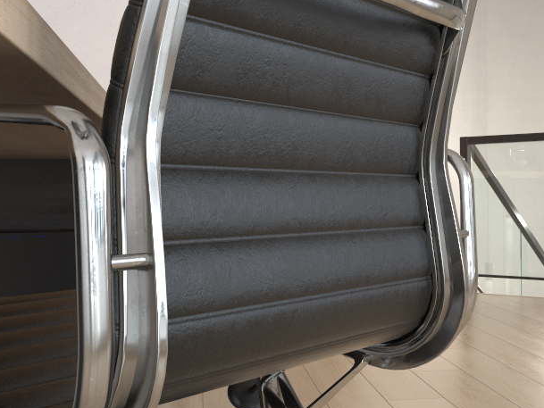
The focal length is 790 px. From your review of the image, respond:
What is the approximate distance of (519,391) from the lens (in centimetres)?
243

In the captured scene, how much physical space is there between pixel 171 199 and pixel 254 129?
0.11 meters

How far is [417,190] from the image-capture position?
36.0 inches

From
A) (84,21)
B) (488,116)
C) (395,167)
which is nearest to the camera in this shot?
(395,167)

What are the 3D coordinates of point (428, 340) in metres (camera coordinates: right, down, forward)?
(0.19, 0.16, 0.94)

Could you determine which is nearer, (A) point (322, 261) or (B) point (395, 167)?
(A) point (322, 261)

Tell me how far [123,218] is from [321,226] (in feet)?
0.83

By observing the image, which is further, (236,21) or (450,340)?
(450,340)

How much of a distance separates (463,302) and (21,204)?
145cm

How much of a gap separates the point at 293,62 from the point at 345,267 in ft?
0.69

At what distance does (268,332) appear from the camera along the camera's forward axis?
696mm

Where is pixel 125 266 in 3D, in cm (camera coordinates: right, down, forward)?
(-10, 4, 54)

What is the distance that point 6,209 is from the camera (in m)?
2.06

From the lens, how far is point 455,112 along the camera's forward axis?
7.02 meters

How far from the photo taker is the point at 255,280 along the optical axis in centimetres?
68

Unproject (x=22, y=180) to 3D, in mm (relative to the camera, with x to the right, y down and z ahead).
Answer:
(-636, -60, 2067)

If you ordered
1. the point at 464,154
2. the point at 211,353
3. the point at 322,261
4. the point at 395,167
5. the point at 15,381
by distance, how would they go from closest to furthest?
the point at 211,353
the point at 15,381
the point at 322,261
the point at 395,167
the point at 464,154

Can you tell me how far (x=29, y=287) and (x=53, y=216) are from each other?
277 mm

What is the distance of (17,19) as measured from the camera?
57 centimetres

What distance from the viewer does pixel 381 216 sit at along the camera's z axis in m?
0.85

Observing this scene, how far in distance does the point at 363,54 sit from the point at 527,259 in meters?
4.31

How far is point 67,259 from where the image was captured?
1.85m
